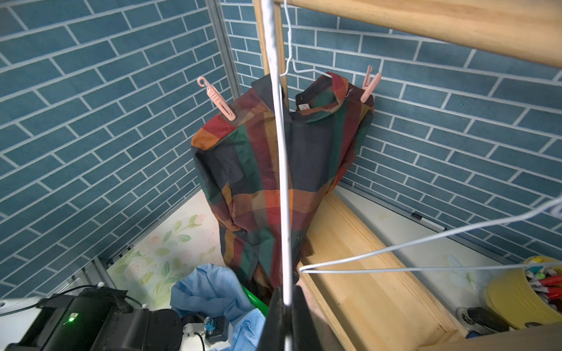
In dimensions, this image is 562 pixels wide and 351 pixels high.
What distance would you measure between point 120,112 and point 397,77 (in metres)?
0.744

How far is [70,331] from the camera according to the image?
0.245 m

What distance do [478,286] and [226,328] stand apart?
64.8 centimetres

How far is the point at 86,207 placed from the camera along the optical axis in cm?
59.0

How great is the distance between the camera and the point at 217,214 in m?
0.453

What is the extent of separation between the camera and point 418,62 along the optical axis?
0.426 metres

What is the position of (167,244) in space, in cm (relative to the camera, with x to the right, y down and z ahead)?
(-39.6, 20.0, 67.5)

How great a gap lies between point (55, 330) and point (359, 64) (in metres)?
0.696

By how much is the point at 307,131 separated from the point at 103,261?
0.794 metres

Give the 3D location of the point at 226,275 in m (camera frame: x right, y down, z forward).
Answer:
(-0.137, 0.210, 0.476)

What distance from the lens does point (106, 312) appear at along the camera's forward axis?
0.930ft

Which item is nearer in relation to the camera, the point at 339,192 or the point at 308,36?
the point at 308,36

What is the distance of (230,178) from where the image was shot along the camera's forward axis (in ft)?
1.364

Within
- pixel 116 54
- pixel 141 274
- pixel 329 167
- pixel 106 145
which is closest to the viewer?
pixel 329 167

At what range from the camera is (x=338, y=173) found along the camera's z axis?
50.4cm

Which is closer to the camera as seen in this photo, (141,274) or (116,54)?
(116,54)

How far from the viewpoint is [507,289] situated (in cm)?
42.7

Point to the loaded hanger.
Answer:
[313, 72]
